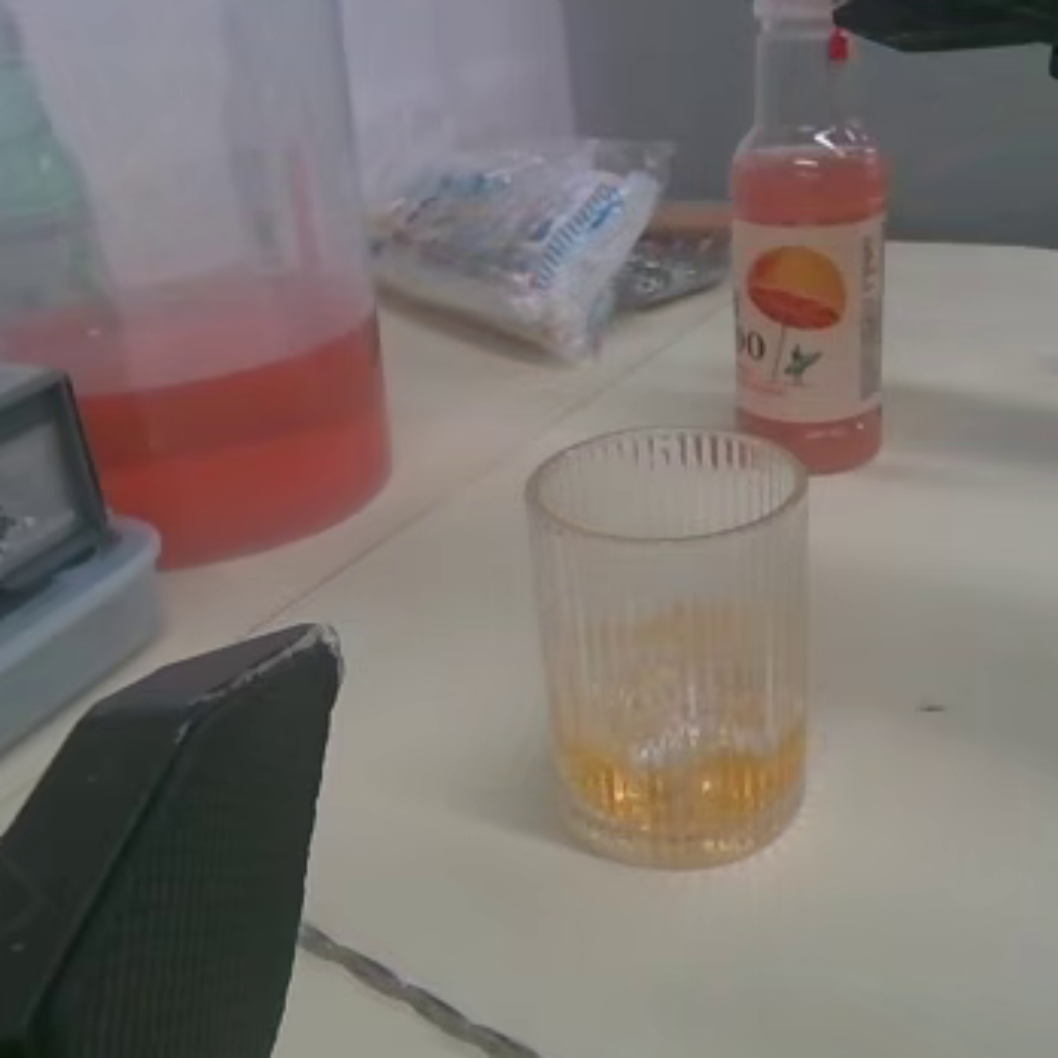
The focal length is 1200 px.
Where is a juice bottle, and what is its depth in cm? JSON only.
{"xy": [807, 180], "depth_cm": 45.5}
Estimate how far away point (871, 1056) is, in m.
0.249
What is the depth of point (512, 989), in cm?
27.3
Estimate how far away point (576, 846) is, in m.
0.315
